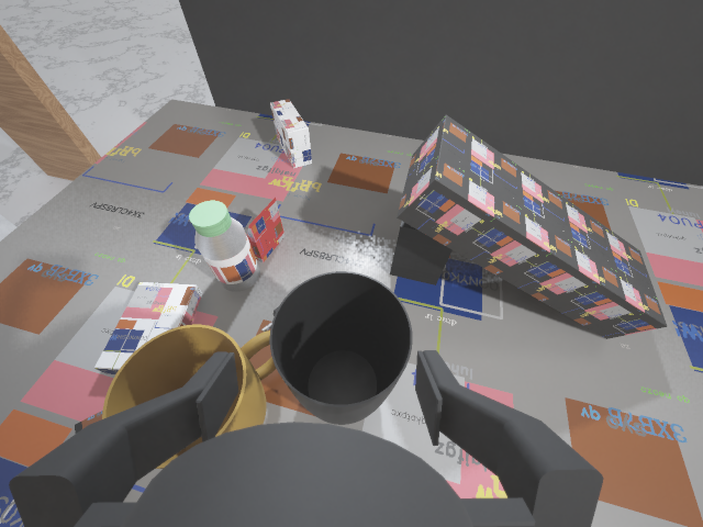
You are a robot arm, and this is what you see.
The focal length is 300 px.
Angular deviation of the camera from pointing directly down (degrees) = 35
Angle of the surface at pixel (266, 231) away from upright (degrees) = 0
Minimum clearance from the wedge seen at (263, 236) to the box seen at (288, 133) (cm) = 11.5
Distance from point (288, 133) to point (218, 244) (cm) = 20.0
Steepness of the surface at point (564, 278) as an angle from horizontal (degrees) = 90
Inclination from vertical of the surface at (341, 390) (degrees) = 90
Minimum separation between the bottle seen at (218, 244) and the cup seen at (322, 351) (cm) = 10.1
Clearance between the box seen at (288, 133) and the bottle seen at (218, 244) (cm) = 16.2
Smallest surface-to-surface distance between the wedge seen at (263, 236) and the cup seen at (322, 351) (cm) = 12.0
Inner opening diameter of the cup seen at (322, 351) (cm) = 7.4
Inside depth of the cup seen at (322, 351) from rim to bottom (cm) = 11.8
